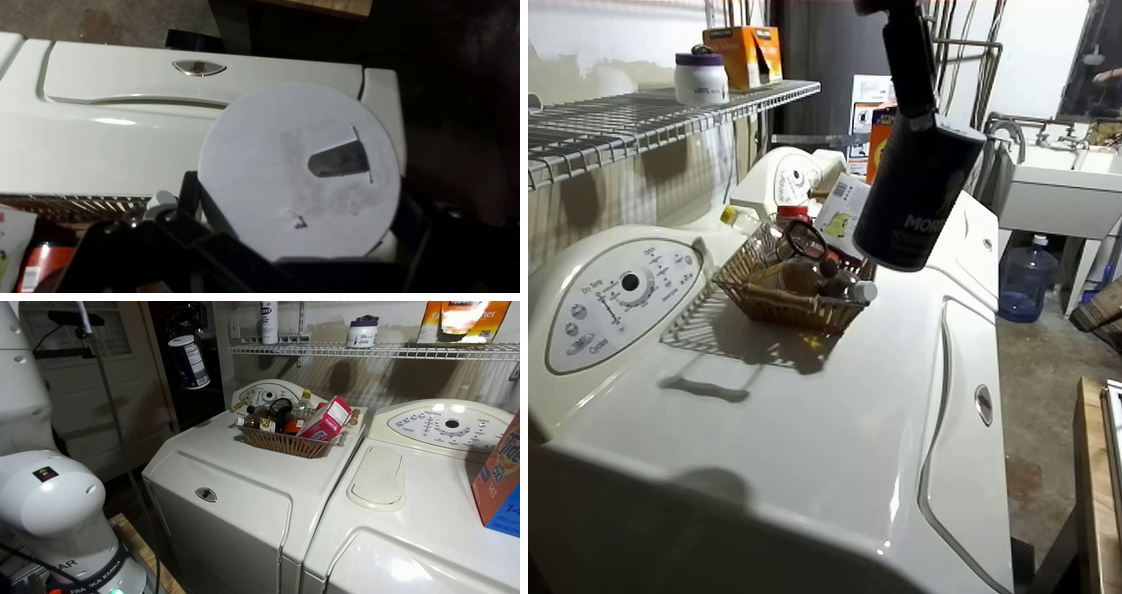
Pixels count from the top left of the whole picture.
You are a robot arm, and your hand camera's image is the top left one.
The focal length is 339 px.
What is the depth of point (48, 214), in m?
0.48
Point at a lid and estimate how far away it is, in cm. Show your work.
Location: (261, 158)
Edge pixels: (197, 175), (397, 166)
Span in pixels = √((397 - 197)² + (175 - 166)²) = 200 px
True span ≈ 8.4 cm
Depth = focal length × true span / span in pixels = 339 × 8.4 / 200 = 14.2 cm
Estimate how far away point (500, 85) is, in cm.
133.3
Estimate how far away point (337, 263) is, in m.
0.10
